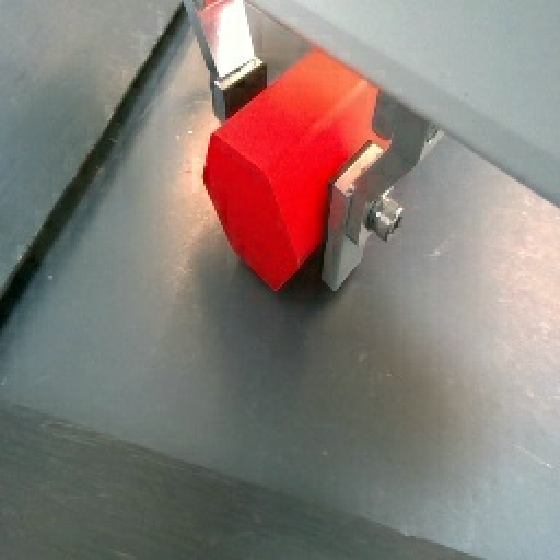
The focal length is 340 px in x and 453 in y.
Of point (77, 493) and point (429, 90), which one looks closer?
point (429, 90)

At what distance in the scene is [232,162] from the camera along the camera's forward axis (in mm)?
123

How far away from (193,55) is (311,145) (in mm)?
153

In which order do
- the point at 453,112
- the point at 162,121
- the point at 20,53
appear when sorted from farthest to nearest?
1. the point at 162,121
2. the point at 20,53
3. the point at 453,112

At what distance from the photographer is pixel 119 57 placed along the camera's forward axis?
20.0 cm

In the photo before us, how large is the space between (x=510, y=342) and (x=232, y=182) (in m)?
0.11

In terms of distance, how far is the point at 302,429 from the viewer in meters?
0.12

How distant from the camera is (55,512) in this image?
7.9 cm

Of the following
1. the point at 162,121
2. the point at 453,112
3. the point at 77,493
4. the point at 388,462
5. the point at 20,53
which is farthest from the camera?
the point at 162,121

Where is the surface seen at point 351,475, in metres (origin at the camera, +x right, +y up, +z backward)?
(0.025, -0.047, -0.108)

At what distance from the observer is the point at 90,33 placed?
0.627 feet

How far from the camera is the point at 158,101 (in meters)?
0.21

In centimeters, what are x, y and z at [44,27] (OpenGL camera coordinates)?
(-11.8, 9.8, -17.4)

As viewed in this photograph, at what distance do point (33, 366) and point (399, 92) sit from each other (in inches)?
5.70

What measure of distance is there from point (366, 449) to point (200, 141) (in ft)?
0.48

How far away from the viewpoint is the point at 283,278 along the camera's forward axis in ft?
0.46

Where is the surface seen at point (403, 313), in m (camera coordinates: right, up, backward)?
(0.051, -0.010, -0.135)

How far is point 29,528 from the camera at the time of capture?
0.07m

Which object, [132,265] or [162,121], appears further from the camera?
[162,121]

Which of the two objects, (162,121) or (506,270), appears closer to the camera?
(506,270)

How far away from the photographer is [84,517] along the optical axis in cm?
7.9

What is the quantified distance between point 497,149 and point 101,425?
13.0 cm

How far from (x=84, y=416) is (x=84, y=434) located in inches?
0.62
